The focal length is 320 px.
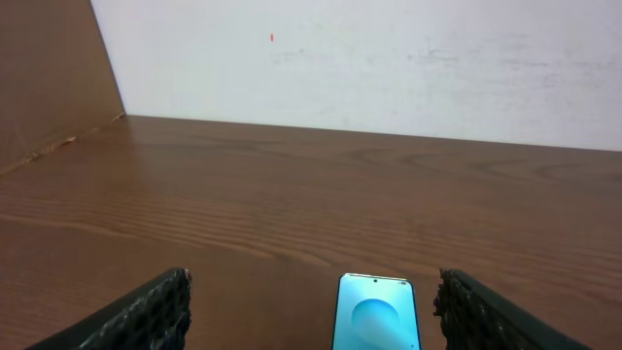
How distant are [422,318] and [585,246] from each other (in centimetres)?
22.4

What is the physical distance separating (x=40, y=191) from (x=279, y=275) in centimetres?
38.3

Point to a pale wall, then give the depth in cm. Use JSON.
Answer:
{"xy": [390, 58], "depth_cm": 54.3}

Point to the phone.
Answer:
(375, 313)

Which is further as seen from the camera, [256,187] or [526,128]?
[526,128]

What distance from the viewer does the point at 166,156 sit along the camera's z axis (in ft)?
1.746

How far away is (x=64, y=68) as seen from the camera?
55.2 cm

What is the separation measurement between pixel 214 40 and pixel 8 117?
340 mm

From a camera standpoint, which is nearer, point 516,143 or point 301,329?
point 301,329

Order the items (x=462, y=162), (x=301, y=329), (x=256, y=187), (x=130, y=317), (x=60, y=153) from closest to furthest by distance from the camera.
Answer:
(x=130, y=317), (x=301, y=329), (x=256, y=187), (x=462, y=162), (x=60, y=153)

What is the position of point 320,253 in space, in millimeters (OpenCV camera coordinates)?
(7, 83, 339)

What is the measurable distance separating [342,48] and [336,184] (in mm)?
252

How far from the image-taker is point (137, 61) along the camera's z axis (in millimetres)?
629

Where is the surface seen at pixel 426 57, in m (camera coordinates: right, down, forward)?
(0.190, -0.200, 0.532)

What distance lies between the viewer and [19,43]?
478 mm

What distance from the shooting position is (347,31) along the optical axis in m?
0.534

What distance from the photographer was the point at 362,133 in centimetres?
61.1

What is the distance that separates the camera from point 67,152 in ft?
1.793

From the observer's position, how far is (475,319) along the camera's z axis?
0.246 feet
